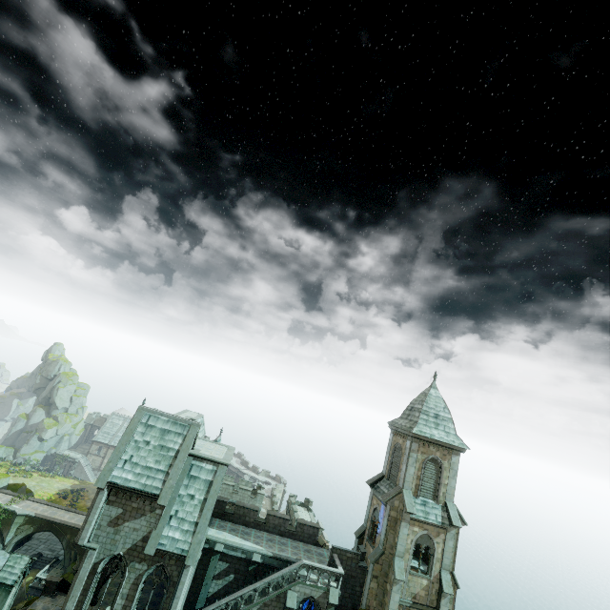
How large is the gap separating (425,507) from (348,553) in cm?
808

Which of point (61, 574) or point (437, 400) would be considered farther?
point (61, 574)

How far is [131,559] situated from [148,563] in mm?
1301

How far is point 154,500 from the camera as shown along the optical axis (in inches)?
927

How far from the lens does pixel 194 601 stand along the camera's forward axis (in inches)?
984

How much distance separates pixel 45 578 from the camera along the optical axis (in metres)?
37.8

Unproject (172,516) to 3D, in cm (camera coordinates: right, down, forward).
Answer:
(-1037, 1658, 2395)

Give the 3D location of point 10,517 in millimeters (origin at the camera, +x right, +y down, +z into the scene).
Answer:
(-40471, 29094, 41844)

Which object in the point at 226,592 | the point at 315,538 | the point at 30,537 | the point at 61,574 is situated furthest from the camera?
the point at 30,537

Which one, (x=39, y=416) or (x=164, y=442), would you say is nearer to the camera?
(x=164, y=442)

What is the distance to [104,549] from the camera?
73.7ft

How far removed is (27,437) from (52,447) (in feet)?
20.0

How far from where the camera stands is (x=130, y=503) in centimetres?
2331

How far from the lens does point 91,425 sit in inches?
3066

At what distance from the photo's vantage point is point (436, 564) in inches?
1001

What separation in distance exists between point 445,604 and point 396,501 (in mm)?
7684

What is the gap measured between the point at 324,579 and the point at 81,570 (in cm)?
1823

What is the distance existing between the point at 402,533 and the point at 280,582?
10.6 meters

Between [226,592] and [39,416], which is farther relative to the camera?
[39,416]

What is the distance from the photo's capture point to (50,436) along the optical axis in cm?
6981

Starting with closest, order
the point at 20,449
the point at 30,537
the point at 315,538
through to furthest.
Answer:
the point at 315,538 → the point at 30,537 → the point at 20,449

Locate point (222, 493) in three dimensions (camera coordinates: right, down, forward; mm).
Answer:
(-12426, 28371, 45969)

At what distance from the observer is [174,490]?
81.4 feet
